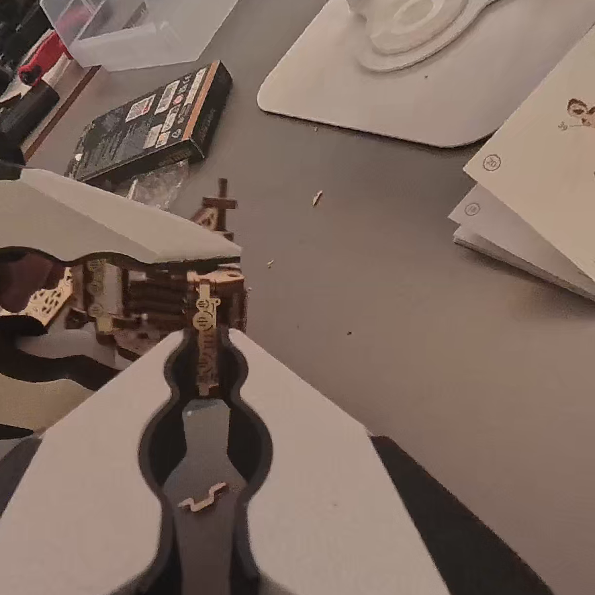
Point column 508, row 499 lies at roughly 0.218 m from the camera.
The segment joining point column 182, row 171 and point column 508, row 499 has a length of 0.358 m.
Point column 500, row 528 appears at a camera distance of 0.214 m.
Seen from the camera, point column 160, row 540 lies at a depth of 0.068 m.
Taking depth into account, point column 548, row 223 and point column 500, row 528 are 0.121 m apart.
